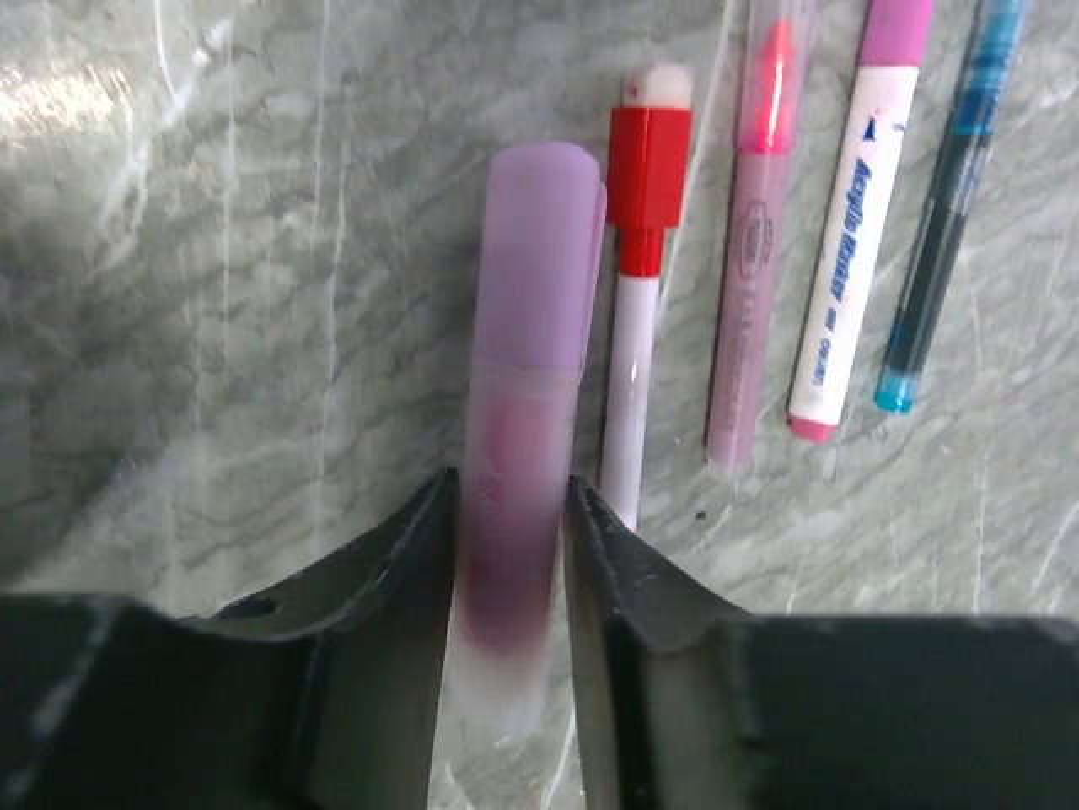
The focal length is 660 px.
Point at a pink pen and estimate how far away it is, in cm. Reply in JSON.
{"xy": [781, 24], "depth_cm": 13.9}
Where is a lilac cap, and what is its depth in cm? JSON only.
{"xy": [545, 211], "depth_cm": 11.7}
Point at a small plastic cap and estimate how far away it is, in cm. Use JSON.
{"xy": [815, 431], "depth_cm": 17.9}
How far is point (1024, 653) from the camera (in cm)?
3.4
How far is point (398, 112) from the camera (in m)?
0.12
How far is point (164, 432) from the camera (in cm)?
12.6
